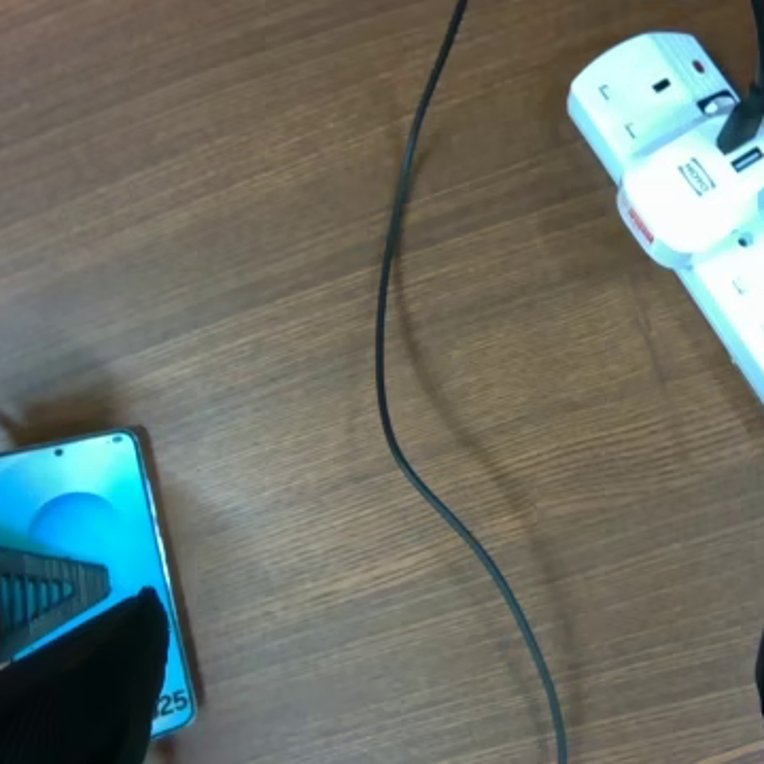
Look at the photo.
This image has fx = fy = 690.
Compared with the fingertips, the phone sits off to the side by 0.198 m to the left.
The fingertips would draw even with the phone after a forward move of 0.213 m.
